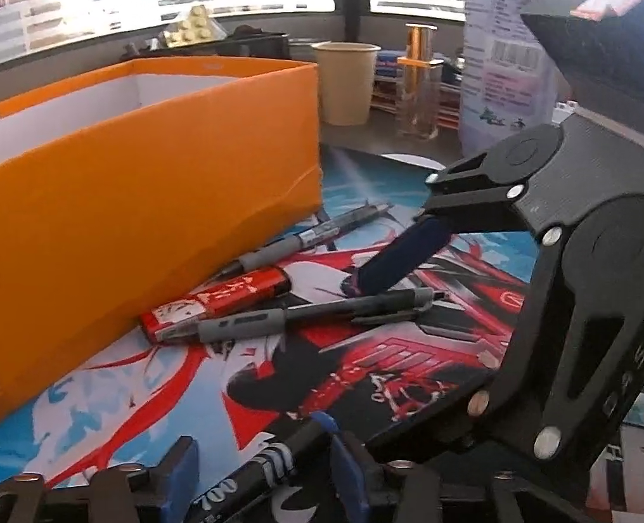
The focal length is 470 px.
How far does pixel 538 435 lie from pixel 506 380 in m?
0.02

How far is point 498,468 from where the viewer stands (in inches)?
6.20

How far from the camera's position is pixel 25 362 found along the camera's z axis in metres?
0.17

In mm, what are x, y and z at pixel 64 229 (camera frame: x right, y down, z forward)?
(-101, -16, 169)

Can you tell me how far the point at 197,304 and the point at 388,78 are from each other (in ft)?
1.50

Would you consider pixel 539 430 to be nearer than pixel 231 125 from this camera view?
Yes

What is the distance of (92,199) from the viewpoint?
176 mm

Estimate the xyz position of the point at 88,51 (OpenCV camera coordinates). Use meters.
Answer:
(-0.255, -0.252, 0.456)

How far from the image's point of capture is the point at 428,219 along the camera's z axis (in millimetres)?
223

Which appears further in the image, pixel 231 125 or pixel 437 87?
pixel 437 87

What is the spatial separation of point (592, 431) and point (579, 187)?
0.298 feet

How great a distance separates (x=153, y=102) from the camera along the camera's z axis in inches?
15.02

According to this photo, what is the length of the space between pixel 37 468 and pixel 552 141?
0.25 m

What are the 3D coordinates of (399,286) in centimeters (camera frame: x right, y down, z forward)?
(4.2, 1.3, 25.6)

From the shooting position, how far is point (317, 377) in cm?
19.7

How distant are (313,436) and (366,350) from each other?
65 mm

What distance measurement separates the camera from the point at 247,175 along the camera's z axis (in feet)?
0.83

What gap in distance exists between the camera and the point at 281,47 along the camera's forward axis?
534mm

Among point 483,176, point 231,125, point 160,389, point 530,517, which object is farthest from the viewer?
point 231,125

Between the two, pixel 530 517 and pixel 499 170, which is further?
pixel 499 170

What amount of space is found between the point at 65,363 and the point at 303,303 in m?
0.12

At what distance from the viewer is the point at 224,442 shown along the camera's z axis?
16.6cm

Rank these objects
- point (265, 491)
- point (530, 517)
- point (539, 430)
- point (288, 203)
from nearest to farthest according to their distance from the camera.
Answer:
1. point (530, 517)
2. point (539, 430)
3. point (265, 491)
4. point (288, 203)
